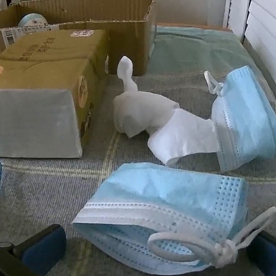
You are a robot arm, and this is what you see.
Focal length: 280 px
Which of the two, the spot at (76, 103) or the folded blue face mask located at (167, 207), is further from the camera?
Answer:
the spot at (76, 103)
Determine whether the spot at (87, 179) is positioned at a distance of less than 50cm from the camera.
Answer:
yes
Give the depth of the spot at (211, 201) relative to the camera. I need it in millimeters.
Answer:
119mm
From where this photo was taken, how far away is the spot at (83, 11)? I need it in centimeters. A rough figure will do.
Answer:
39cm
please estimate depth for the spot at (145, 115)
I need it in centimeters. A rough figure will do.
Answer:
20cm
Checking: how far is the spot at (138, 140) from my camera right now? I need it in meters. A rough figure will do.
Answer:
0.22m
